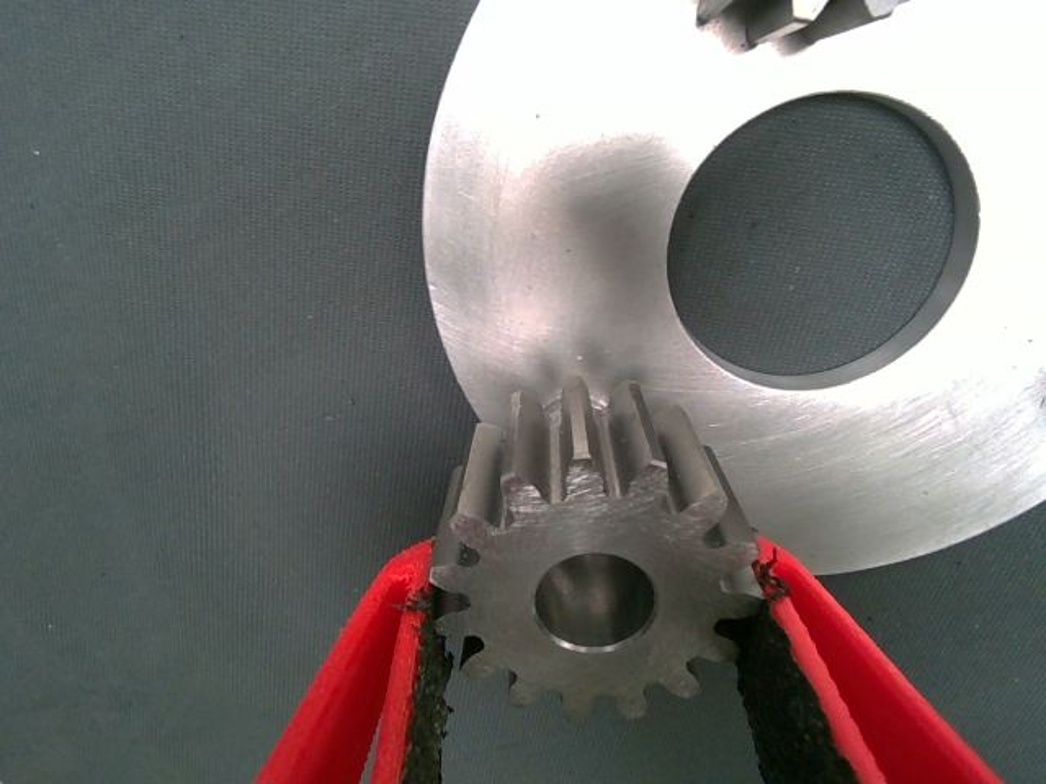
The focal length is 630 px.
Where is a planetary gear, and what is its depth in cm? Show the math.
Position in the image: (590, 569)
Endpoints: (435, 547), (755, 547)
Apparent size = 755 − 435 = 320 px
Actual size ≈ 3.9 cm
Distance from the camera = focal length × actual size / apparent size = 630 × 3.9 / 320 = 7.7 cm
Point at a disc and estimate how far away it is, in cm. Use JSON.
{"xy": [556, 245], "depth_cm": 10.8}
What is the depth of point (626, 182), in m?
0.103
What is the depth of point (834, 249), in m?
0.110
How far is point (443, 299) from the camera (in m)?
0.113
